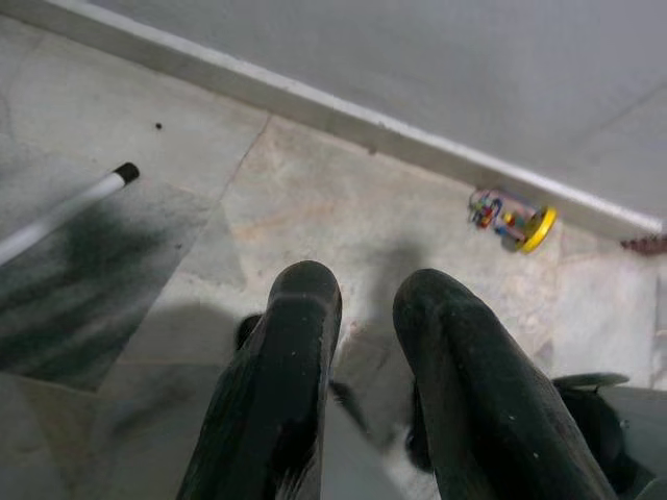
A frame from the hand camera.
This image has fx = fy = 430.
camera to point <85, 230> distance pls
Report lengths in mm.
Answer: 611 mm or so.
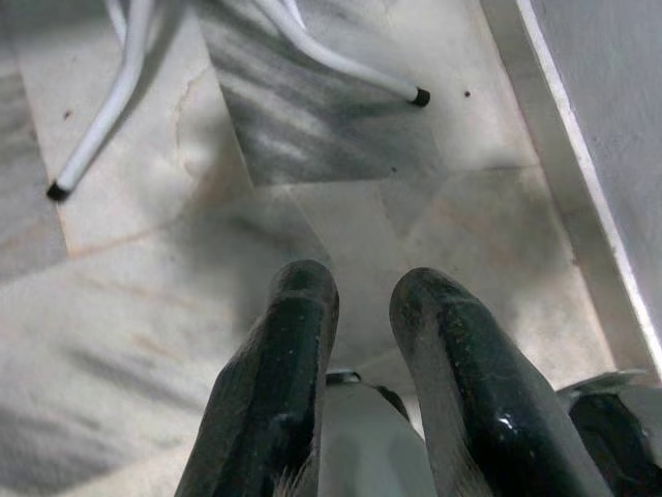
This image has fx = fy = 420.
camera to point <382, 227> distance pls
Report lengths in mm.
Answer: 658 mm or so.
